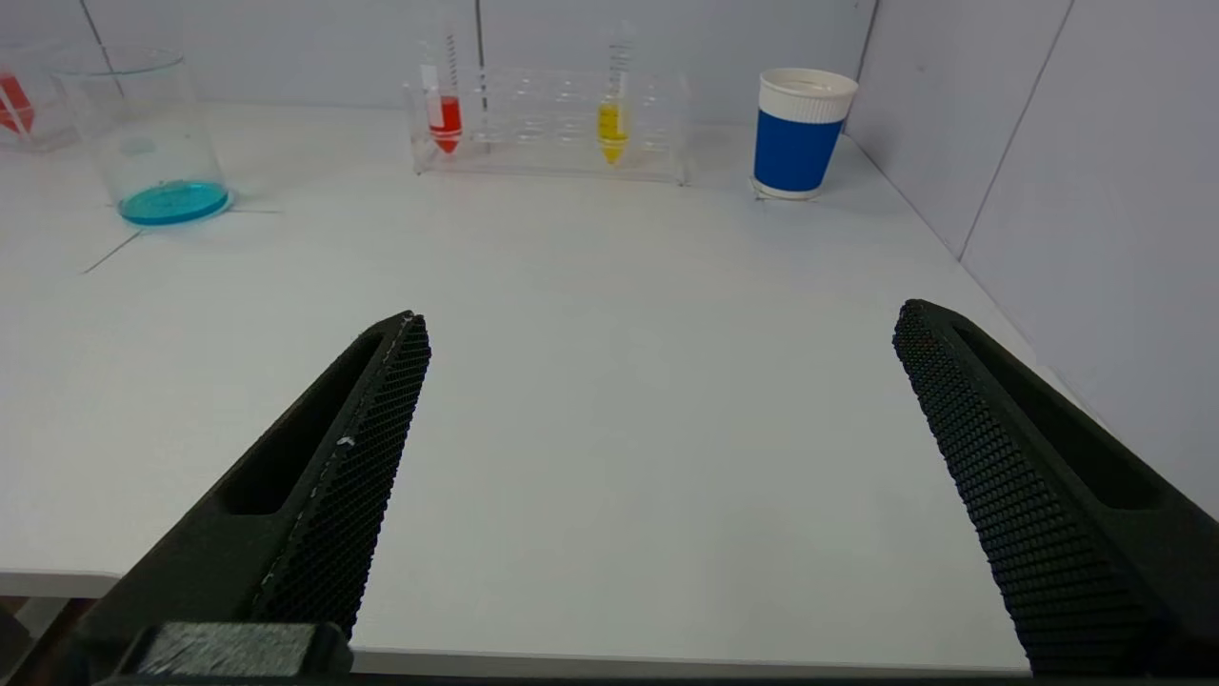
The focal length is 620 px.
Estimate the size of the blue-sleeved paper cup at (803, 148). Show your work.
Physical size ≈ 11.0 cm
Edges: (799, 199), (810, 69)
Size in the image = √((810 − 799)² + (199 − 69)²) = 130 px
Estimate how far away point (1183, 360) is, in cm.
27.2
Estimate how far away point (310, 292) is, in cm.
38.0
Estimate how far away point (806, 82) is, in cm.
51.9
